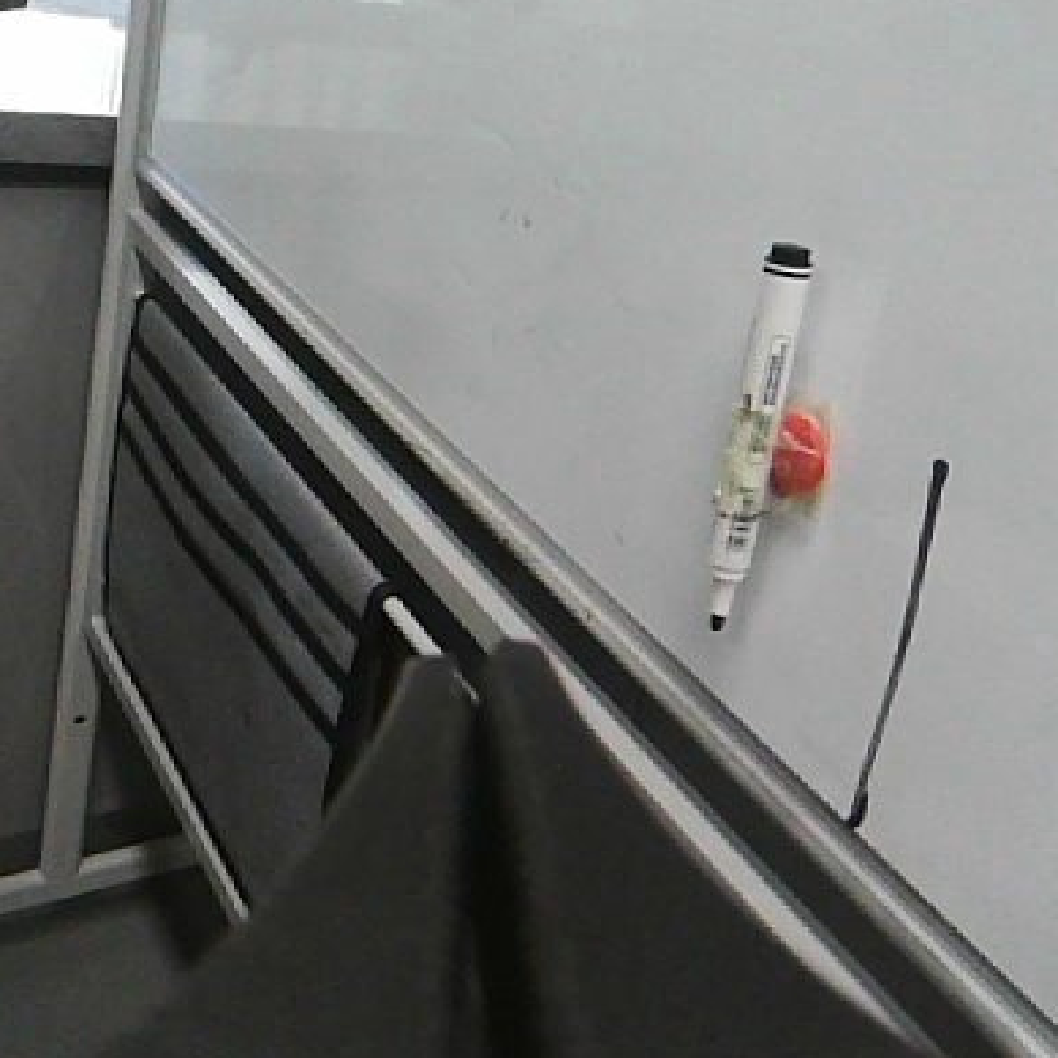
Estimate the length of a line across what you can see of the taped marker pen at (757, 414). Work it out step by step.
Actual size ≈ 14.1 cm
Opposite edges: (715, 629), (791, 245)
Apparent size = √((791 - 715)² + (629 - 245)²) = 391 px
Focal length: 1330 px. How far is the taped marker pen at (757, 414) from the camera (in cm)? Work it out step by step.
Depth = focal length × actual size / apparent size = 1330 × 14.1 / 391 = 48.0 cm
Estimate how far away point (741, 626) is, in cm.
47.5
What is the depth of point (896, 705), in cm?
42.0
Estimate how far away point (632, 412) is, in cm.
51.9
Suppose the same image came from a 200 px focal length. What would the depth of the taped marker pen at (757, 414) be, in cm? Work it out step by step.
Depth = focal length × actual size / apparent size = 200 × 14.1 / 391 = 7.2 cm
